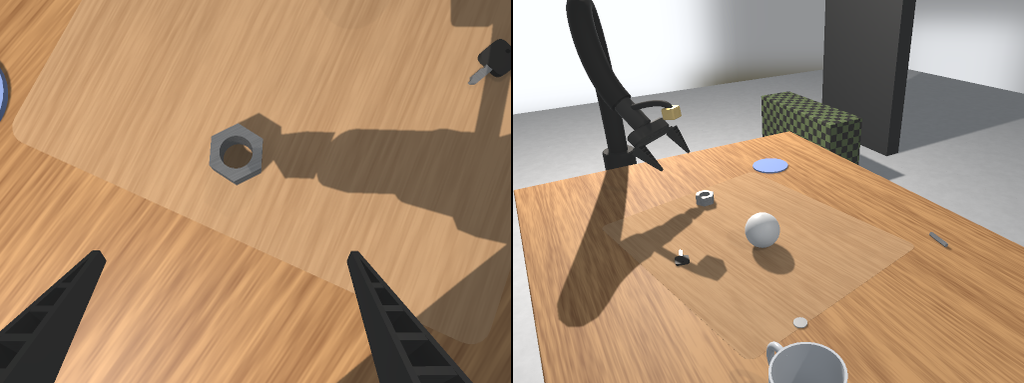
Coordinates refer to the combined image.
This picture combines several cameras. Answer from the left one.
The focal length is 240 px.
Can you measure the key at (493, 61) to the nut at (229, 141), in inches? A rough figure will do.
around 9 inches
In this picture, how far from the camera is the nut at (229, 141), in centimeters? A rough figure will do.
around 19 centimeters
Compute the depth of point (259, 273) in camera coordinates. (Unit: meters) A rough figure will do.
around 0.19 meters
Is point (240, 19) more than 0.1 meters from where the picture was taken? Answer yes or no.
yes
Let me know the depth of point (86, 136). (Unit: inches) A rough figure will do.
around 8 inches
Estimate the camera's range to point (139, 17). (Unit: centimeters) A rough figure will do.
around 22 centimeters
